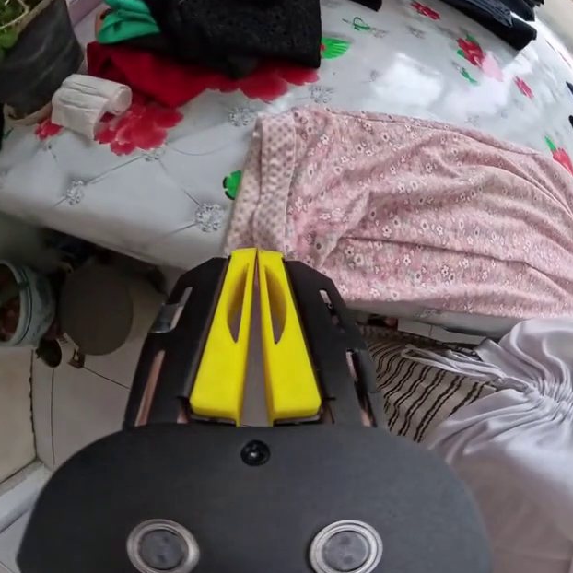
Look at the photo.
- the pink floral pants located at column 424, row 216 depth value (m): 0.28
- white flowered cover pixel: column 120, row 190
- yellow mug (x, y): not in the image
